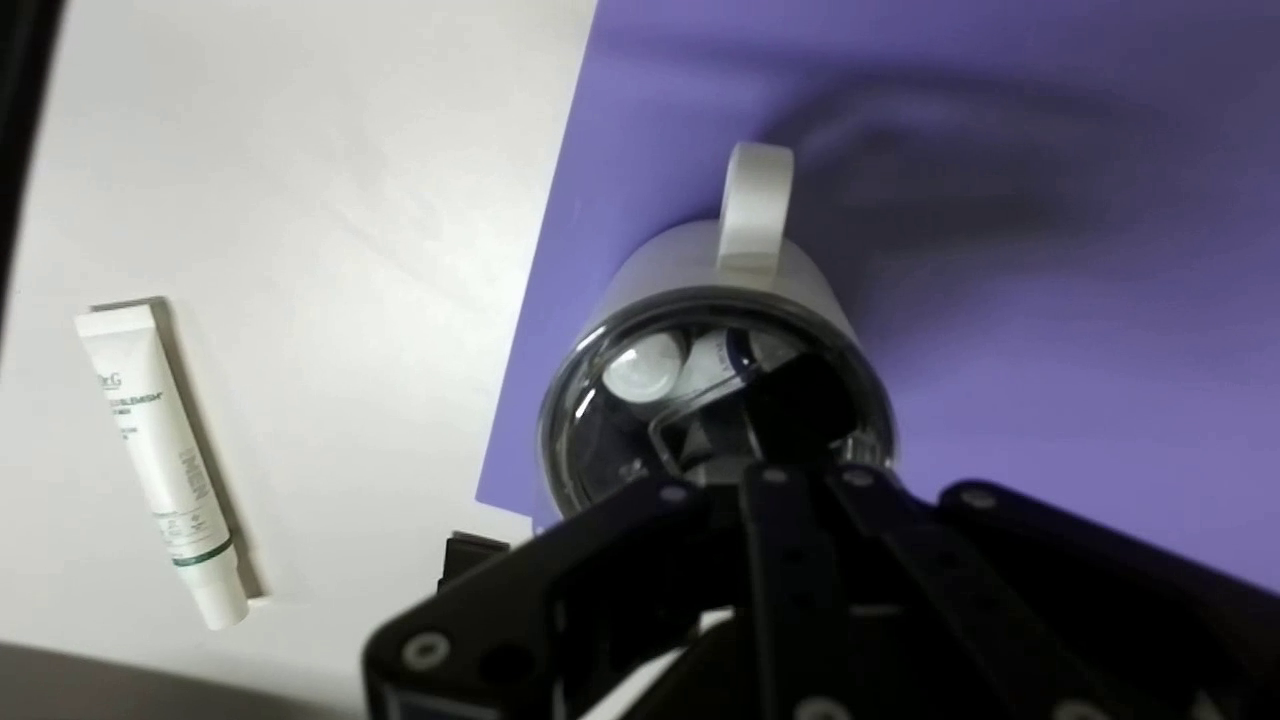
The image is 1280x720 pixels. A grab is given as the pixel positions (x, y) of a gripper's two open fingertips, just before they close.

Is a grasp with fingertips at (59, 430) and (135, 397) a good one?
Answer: No

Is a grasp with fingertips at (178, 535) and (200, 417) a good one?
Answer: No

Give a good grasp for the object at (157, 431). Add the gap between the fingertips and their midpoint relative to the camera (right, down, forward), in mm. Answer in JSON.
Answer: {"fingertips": [[116, 471], [249, 454]], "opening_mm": 63, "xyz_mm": [-194, 41, 308]}

